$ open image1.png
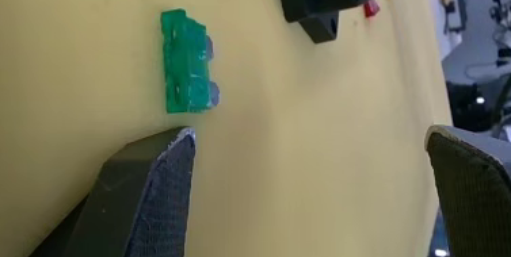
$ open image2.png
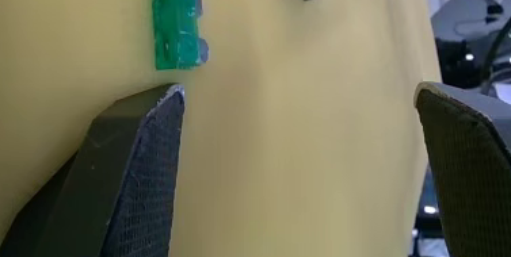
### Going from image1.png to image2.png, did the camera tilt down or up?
Down

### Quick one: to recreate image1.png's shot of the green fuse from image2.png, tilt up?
Yes

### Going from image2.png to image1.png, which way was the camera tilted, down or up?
Up

